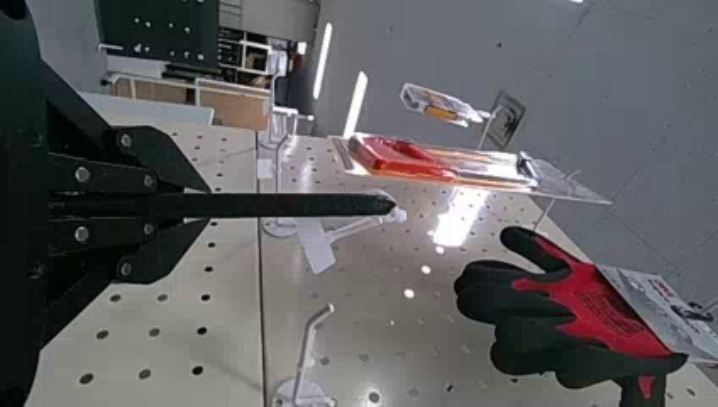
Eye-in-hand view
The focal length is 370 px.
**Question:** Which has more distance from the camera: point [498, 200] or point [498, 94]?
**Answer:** point [498, 94]

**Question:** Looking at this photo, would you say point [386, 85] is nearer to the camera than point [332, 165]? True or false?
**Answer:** False.

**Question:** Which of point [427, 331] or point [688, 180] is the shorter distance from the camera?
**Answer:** point [427, 331]

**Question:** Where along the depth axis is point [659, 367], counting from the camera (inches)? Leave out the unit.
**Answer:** 8.6

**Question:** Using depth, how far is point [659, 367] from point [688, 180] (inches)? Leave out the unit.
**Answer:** 53.1

